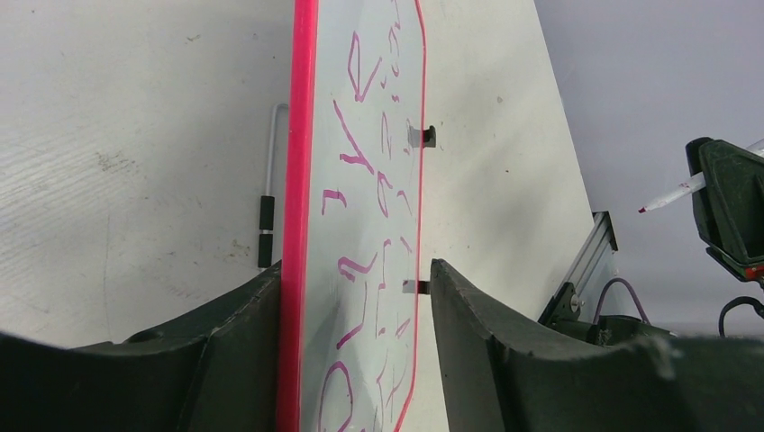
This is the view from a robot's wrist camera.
what sideways move puts the gripper in line with the whiteboard @ (351, 290) in mm?
=> left by 6 mm
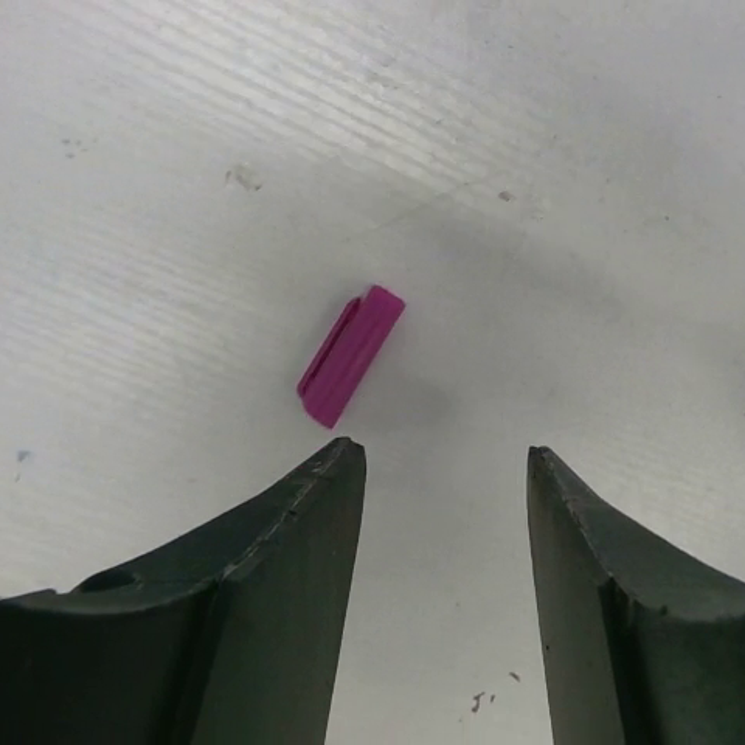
what sideways move puts the gripper in line with the purple-ended marker @ (370, 314) in mm?
=> left by 23 mm
